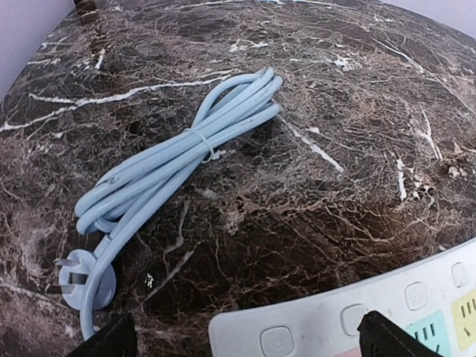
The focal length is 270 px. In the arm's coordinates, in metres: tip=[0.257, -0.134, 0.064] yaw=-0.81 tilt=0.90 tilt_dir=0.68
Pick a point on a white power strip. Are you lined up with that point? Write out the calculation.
White power strip: at (444, 298)
Going straight down, the gripper lands at: (246, 330)
Gap right in the image ~ 0.120 m
Gap up in the image ~ 0.003 m
Image right, in the arm's axes = (cos(yaw), sin(yaw)) = (cos(-0.81), sin(-0.81)) = (0.689, -0.724)
Image up, in the arm's axes = (-sin(yaw), cos(yaw)) = (0.724, 0.689)
Move = gap right * image right + gap up * image up = 0.120 * (0.689, -0.724) + 0.003 * (0.724, 0.689) = (0.085, -0.085) m
Target = tip + move = (0.257, -0.134) + (0.085, -0.085) = (0.342, -0.219) m
Distance to move = sqrt(0.085**2 + (-0.085)**2) = 0.120 m
Lined up (within 0.02 m)? 0.120 >= 0.02, so no
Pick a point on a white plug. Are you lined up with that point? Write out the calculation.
White plug: at (77, 266)
Going straight down, the gripper lands at: (246, 330)
Gap right in the image ~ -0.097 m
Gap up in the image ~ 0.027 m
Image right, in the arm's axes = (cos(yaw), sin(yaw)) = (cos(-0.81), sin(-0.81)) = (0.689, -0.724)
Image up, in the arm's axes = (-sin(yaw), cos(yaw)) = (0.724, 0.689)
Move = gap right * image right + gap up * image up = -0.097 * (0.689, -0.724) + 0.027 * (0.724, 0.689) = (-0.047, 0.089) m
Target = tip + move = (0.257, -0.134) + (-0.047, 0.089) = (0.210, -0.045) m
Distance to move = sqrt((-0.047)**2 + 0.089**2) = 0.101 m
Lined up (within 0.02 m)? 0.101 >= 0.02, so no
